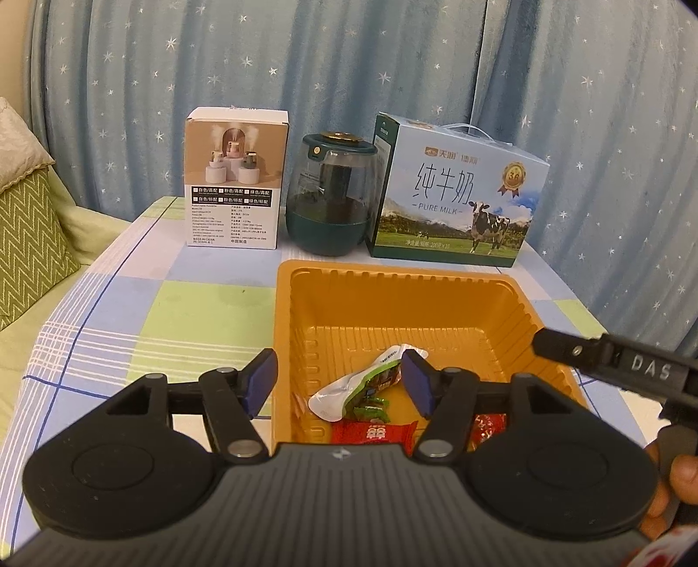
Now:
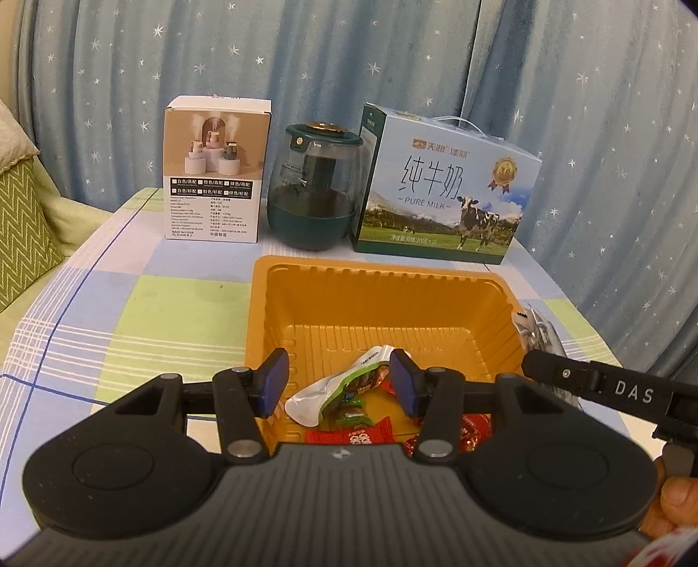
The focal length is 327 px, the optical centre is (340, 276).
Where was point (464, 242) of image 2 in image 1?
[476, 246]
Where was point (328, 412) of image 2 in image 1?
[351, 407]
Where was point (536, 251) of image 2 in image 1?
[547, 254]
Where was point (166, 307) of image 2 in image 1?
[190, 310]
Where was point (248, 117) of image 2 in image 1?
[266, 127]
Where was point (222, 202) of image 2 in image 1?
[242, 210]
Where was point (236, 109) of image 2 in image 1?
[255, 120]
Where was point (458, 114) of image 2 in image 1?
[468, 121]
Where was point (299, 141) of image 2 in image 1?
[316, 150]
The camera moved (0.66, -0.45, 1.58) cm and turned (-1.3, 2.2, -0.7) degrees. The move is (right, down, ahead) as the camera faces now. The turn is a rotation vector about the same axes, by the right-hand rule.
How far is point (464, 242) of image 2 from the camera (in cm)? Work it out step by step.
In image 1: (476, 246)
Lens distortion: too large to triangulate
Depth ≈ 49.4 cm
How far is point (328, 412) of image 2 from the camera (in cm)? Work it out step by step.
In image 1: (351, 407)
Lens distortion: too large to triangulate
Depth ≈ 22.9 cm
